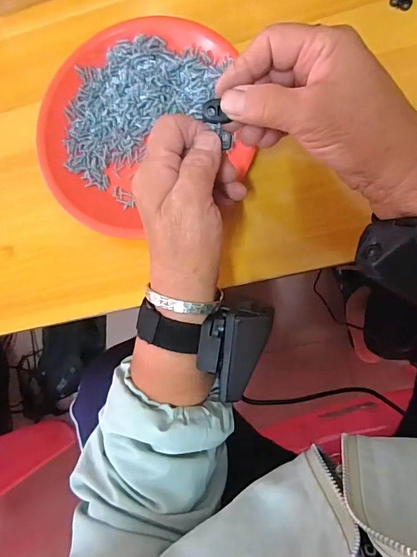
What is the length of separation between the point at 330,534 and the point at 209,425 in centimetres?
9.7

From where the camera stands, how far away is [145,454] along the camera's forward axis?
26.8 cm

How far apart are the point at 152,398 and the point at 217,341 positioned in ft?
0.210

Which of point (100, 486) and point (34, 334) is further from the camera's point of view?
point (34, 334)

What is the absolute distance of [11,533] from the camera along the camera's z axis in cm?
100.3

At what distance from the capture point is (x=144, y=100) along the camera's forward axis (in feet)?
1.156

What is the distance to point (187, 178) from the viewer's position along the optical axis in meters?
0.237

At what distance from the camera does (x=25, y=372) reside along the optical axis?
0.891 m

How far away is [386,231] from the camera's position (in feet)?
0.728

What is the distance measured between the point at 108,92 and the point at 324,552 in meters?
0.380

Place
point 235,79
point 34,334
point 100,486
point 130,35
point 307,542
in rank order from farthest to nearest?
point 34,334 > point 130,35 > point 100,486 > point 235,79 > point 307,542

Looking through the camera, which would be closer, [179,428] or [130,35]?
[179,428]

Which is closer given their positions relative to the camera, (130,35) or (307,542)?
(307,542)

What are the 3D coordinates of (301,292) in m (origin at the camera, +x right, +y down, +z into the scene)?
(0.188, 0.027, 0.794)

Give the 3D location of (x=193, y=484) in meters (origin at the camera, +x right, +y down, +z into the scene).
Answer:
(-0.010, 0.145, 0.277)

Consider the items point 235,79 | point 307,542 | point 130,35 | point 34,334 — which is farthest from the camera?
point 34,334

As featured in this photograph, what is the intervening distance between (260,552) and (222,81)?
0.272 metres

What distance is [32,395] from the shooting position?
878 mm

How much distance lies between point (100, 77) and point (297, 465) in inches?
14.18

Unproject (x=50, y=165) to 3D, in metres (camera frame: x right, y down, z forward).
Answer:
(-0.141, -0.101, 0.351)

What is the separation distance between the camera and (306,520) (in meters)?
0.219

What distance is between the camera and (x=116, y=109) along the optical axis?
358 mm

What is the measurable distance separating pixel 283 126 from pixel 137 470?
0.795 ft
